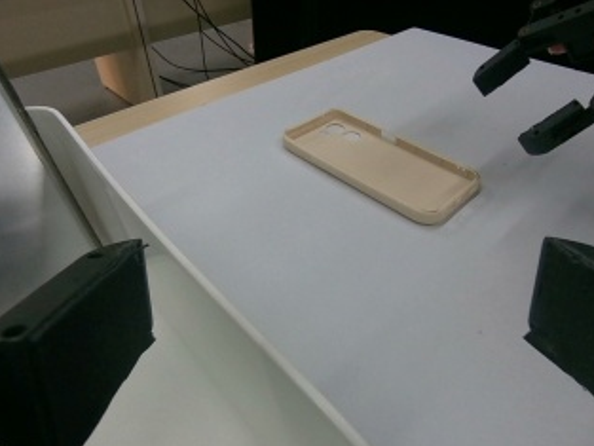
Let me know whether the beige phone case at (380, 166) is farther from the camera than 20 cm. Return a boolean.
true
Measure the spot at pixel (492, 130) to the long white bin at (192, 289), straight line. (in cm)
36.4 cm
is the spot at pixel (99, 52) behind the long white bin at (192, 289) depth-wise
Return a boolean.
true
Given 30 cm, is the spot at pixel (221, 84) nearer the camera than that? Return a boolean.
false
